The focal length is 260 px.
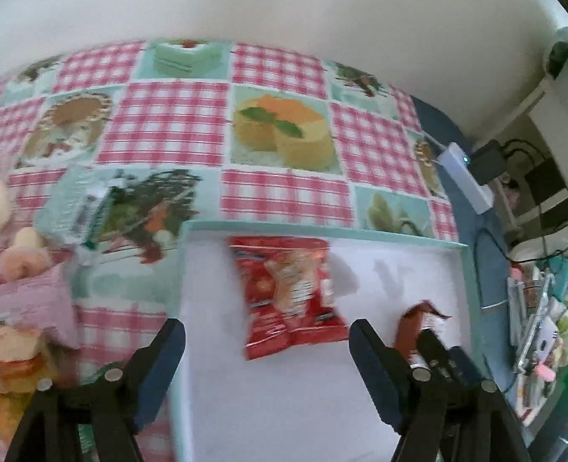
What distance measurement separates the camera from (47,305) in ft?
0.366

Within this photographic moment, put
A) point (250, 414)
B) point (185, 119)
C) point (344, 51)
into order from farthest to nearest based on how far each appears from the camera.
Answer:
point (344, 51)
point (185, 119)
point (250, 414)

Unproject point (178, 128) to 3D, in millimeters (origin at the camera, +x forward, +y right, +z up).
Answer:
(225, -101, 102)

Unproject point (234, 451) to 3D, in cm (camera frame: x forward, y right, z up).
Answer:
(13.2, -3.2, -15.6)

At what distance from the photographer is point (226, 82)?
26.2cm

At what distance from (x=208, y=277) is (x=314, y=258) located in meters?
0.077

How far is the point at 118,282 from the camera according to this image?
0.159 meters

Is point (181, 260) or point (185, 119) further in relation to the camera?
point (185, 119)

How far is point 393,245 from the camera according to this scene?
22.6cm

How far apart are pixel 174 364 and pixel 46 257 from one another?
0.463 ft

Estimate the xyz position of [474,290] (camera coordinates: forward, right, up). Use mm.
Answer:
(226, 215, -60)

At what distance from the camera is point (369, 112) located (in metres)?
0.319

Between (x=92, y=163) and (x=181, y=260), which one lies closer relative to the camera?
(x=181, y=260)

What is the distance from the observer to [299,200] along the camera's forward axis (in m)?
0.230

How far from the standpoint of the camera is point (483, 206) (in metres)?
0.322

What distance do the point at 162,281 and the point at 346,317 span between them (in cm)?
14.6

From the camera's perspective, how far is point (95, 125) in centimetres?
20.1

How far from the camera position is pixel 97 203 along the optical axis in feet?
0.497

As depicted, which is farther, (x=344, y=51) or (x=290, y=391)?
(x=344, y=51)

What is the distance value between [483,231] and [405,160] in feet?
0.595

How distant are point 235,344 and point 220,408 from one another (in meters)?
0.049

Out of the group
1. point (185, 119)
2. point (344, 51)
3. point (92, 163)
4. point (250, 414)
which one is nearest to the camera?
point (250, 414)

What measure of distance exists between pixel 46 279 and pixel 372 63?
50.6 centimetres
